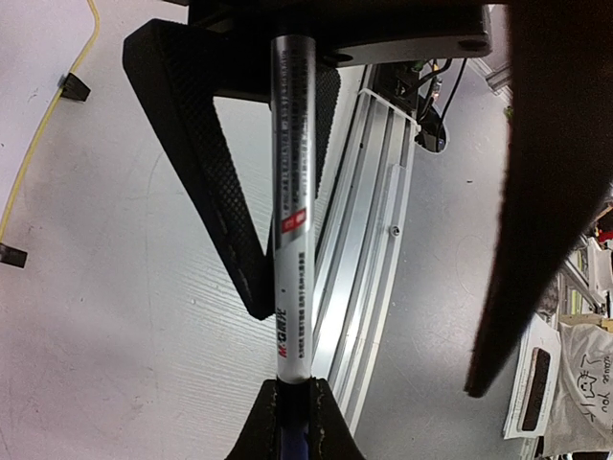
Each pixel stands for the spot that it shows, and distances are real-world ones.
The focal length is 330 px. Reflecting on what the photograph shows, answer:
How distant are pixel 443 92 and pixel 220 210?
526 mm

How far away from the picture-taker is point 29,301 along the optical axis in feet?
0.636

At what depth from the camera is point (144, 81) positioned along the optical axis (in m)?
0.068

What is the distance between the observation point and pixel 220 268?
272 mm

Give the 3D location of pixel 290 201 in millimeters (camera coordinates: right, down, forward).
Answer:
(-2, -5, 78)

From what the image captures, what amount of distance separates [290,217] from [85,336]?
230 millimetres

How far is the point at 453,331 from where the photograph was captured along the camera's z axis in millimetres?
362

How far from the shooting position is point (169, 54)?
0.061 meters

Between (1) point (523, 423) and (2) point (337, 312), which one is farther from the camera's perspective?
(1) point (523, 423)

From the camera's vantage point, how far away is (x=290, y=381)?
84mm

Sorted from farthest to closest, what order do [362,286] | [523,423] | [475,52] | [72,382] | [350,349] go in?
[523,423]
[362,286]
[350,349]
[72,382]
[475,52]

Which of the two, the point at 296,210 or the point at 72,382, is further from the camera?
the point at 72,382

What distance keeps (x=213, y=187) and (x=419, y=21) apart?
0.063 metres

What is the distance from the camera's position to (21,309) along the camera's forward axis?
0.620 ft

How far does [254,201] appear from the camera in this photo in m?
0.300

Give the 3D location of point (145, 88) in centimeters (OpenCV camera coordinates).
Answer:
(-3.7, -3.3, 6.9)

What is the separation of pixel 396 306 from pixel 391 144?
0.194 metres
